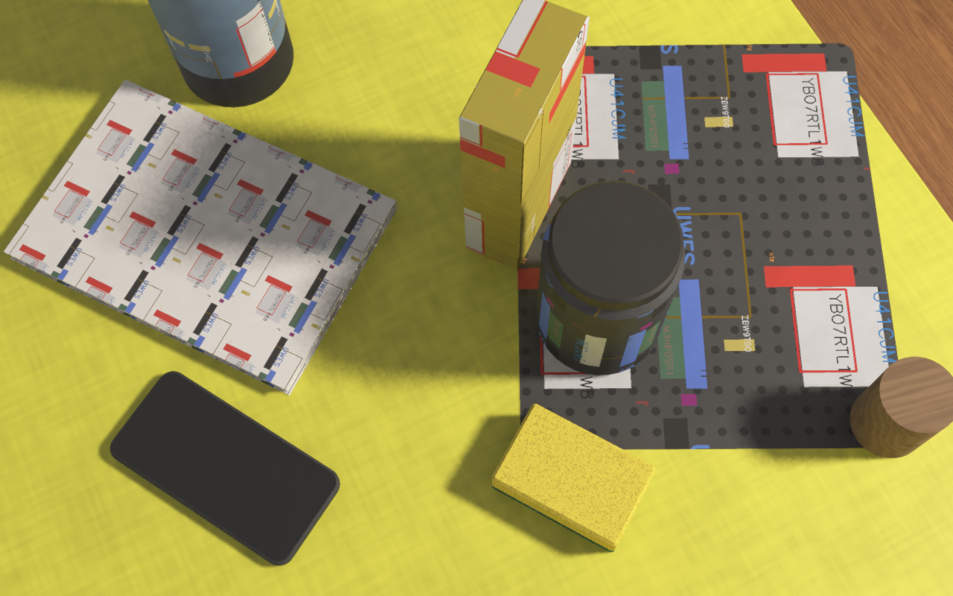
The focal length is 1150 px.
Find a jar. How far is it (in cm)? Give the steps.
Pixel: (607, 276)
Edges: (541, 252), (671, 302)
Size in pixels = sqrt((671 - 541)^2 + (302 - 252)^2) = 139 px
True size ≈ 8.4 cm
Depth = focal length * true size / size in pixels = 1150 * 8.4 / 139 = 69.5 cm
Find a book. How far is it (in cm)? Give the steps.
Pixel: (205, 234)
Edges: (66, 162), (345, 299)
Size in pixels = sqrt((345 - 66)^2 + (299 - 162)^2) = 311 px
True size ≈ 23.6 cm
Depth = focal length * true size / size in pixels = 1150 * 23.6 / 311 = 87.3 cm
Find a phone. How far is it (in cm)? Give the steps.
Pixel: (225, 467)
Edges: (138, 407), (314, 525)
Size in pixels = sqrt((314 - 138)^2 + (525 - 407)^2) = 212 px
True size ≈ 14.7 cm
Depth = focal length * true size / size in pixels = 1150 * 14.7 / 212 = 79.7 cm
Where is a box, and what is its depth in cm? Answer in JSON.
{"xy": [521, 129], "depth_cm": 65.6}
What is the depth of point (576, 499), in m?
0.735
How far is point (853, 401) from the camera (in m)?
0.783
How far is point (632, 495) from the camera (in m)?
0.736
